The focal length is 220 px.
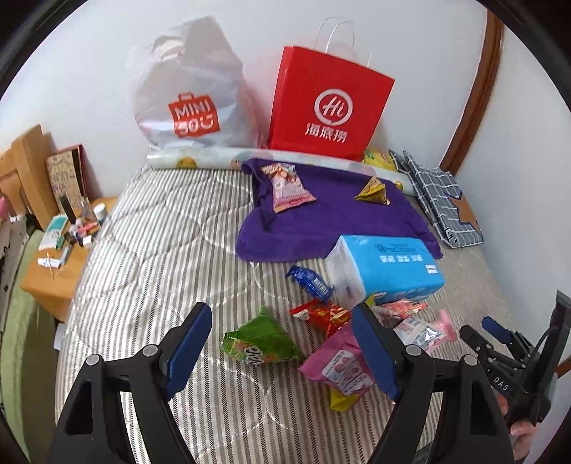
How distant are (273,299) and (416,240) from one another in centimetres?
22.7

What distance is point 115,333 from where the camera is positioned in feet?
0.569

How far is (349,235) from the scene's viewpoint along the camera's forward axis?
0.852 feet

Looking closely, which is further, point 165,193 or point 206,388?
point 165,193

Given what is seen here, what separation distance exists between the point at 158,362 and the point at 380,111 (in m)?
0.540

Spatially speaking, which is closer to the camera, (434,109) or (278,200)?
(278,200)

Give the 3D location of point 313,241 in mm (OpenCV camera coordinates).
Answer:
(40, -8, 274)

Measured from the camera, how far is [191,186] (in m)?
0.359

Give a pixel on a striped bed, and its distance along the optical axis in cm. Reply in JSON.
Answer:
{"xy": [150, 250], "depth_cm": 25.6}

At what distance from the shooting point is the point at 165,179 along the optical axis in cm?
35.8

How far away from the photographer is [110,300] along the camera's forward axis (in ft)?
0.644

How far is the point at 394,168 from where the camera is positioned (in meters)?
0.537

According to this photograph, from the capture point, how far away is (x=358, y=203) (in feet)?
1.362

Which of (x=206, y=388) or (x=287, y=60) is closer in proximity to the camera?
(x=206, y=388)

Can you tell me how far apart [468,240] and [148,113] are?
2.577 ft

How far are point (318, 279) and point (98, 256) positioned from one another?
302mm

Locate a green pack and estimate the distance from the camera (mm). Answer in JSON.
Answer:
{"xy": [262, 339], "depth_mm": 165}

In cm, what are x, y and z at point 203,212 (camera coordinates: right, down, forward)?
(-12.1, -5.5, 32.2)

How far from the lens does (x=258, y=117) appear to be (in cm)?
48.3
